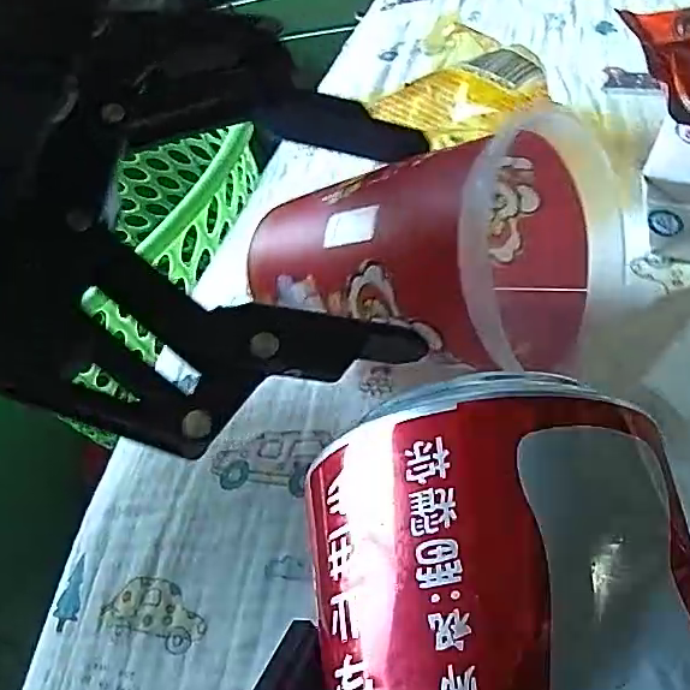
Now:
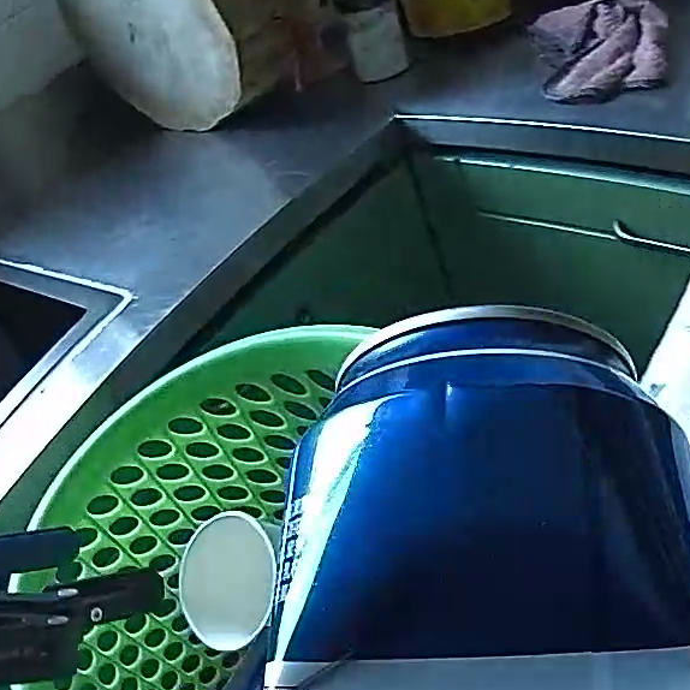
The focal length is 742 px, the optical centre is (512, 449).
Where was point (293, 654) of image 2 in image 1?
moved
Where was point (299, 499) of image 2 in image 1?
moved
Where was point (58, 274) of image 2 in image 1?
out of view
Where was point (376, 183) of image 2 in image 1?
hidden
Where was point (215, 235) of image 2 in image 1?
hidden
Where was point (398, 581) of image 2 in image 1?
moved
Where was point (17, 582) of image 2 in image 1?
out of view
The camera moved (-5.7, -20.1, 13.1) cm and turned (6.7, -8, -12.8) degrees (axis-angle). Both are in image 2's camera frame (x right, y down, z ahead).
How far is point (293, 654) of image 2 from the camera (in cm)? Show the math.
Same point in image 1: it moved, so can't triangulate
Depth ≈ 9.3 cm
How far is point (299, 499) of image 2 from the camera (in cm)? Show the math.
Same point in image 1: it moved, so can't triangulate
Depth ≈ 10.5 cm
